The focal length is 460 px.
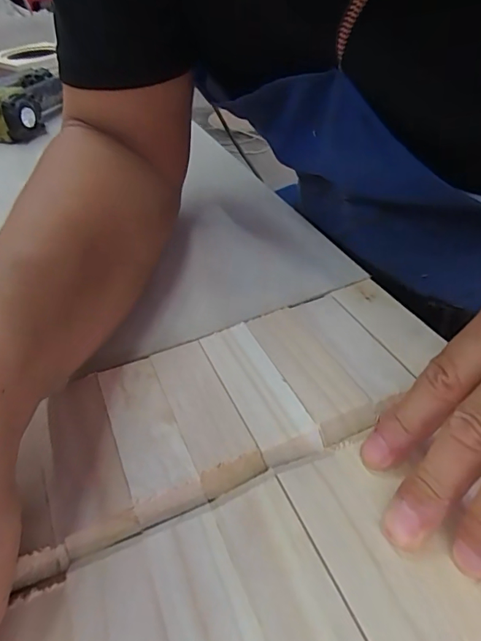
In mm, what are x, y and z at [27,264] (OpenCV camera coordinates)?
(-93, -24, 201)

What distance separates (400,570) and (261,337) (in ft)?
0.45

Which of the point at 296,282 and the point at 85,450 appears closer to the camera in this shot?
the point at 85,450

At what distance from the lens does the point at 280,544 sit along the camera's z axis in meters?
0.18

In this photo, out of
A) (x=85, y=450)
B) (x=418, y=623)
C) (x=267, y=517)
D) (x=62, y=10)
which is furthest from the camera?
(x=62, y=10)

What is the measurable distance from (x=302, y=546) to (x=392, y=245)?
0.749 ft

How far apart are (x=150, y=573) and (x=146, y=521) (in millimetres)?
23

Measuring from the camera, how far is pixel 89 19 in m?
0.28

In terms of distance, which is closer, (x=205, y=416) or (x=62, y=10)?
(x=205, y=416)

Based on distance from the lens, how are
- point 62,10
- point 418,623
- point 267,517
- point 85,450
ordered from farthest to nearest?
point 62,10
point 85,450
point 267,517
point 418,623

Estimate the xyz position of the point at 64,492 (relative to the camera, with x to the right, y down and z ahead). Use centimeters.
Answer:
(-7.7, 7.5, 20.2)

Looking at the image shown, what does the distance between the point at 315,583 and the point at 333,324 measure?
14.6 centimetres

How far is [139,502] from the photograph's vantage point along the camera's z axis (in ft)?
0.64

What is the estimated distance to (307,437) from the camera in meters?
0.22

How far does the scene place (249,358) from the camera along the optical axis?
10.12 inches

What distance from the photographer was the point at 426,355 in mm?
246

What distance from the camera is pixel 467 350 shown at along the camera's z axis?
0.594 feet

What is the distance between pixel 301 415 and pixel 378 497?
51 millimetres

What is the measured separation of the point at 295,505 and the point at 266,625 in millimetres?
43

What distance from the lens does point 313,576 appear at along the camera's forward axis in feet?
0.55

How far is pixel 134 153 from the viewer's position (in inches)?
11.69

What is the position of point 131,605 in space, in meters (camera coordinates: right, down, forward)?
(-0.040, 0.104, 0.168)

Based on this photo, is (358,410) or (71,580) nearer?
(71,580)
